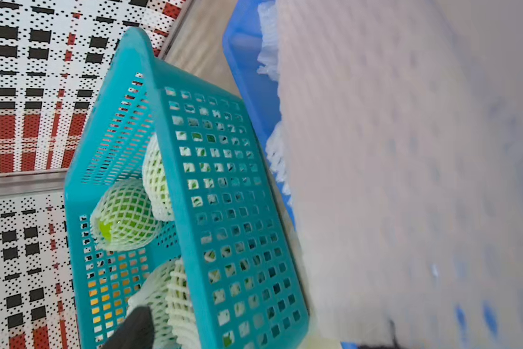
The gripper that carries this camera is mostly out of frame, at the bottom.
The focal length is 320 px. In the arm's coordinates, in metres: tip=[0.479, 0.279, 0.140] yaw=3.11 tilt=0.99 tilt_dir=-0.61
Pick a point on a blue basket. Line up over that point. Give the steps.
Blue basket: pixel (227, 238)
Where the gripper would land: (307, 303)
Offset right in the picture ≈ -0.092 m
Offset up in the picture ≈ -0.002 m
Picture right, in the arm's axes = (cos(yaw), sin(yaw)) = (cos(3.11), sin(3.11)) = (-1.000, 0.032)
Picture up, in the arm's axes = (-sin(yaw), cos(yaw)) = (-0.032, -1.000)
Move = offset right · picture right + offset up · picture up = -0.092 · (-1.000, 0.032) + (-0.002) · (-0.032, -1.000) = (0.092, -0.001) m
Goal = tip + move = (0.479, 0.279) + (0.092, -0.001) = (0.571, 0.278) m
Distance to move = √(0.092² + (-0.001)²) = 0.092 m
Already lined up (within 0.02 m)? 0.092 ≥ 0.02, so no
